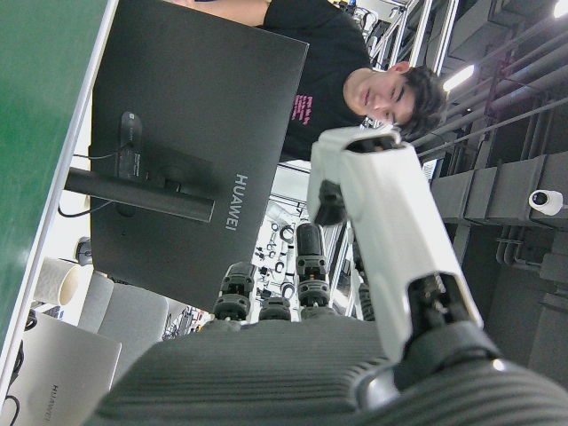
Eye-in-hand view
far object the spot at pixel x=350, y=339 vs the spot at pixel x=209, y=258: spot at pixel x=209, y=258
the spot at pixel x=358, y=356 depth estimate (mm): 96
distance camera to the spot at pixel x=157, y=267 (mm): 789
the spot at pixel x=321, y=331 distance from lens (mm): 113
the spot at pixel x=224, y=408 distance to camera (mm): 82
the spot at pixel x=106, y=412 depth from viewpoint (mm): 85
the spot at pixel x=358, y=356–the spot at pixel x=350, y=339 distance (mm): 12
